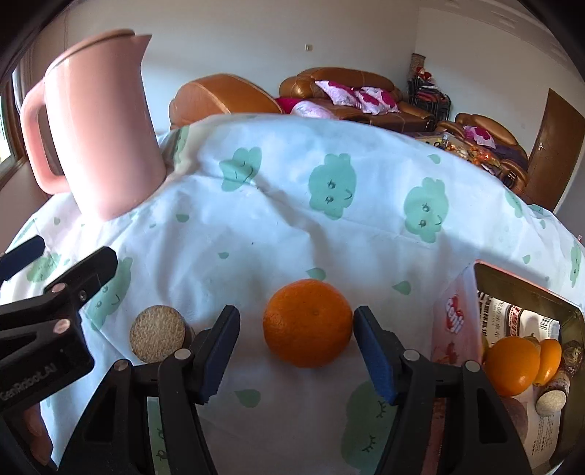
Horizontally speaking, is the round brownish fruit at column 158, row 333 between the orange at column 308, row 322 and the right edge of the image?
No
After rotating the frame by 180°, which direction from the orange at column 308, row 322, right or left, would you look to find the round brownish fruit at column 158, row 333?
Right
